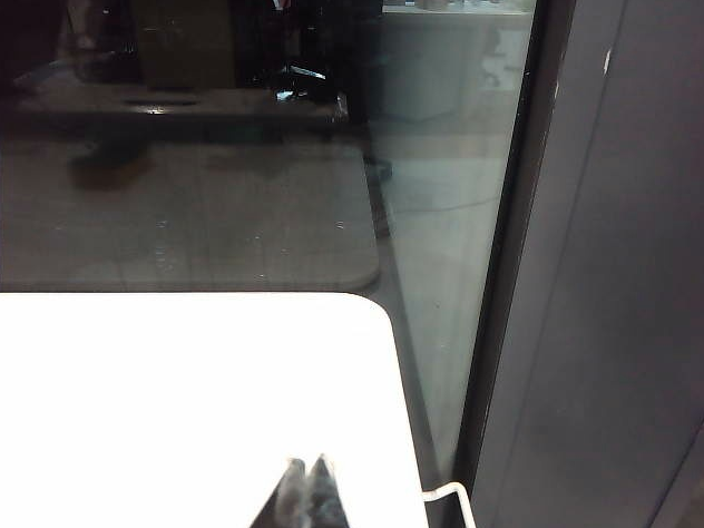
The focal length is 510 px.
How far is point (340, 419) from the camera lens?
346 mm

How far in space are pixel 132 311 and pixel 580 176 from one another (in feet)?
1.306

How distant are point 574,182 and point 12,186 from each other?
466mm

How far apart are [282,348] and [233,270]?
0.111 metres

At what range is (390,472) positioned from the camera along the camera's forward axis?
30.9 cm

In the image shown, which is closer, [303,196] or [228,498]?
[228,498]

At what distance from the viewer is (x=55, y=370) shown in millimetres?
383

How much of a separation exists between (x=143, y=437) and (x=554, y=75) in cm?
38.4

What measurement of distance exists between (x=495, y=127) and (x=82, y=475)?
0.396m

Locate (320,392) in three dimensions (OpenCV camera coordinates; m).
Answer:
(-0.023, 0.093, 0.368)

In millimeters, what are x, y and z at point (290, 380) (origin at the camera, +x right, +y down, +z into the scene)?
(-46, 87, 379)

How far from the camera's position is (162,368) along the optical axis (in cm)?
38.8

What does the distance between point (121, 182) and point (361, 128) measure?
0.684 ft

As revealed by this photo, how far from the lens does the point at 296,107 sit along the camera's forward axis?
1.361ft

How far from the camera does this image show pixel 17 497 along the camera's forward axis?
288 millimetres

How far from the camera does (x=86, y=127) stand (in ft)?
1.346

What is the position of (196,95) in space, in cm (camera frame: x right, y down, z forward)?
(-12.3, -13.3, 40.4)

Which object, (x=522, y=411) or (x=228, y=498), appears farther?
(x=522, y=411)

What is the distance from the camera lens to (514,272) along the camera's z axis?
1.516 ft

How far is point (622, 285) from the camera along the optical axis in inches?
18.34

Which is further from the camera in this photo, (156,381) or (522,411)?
(522,411)
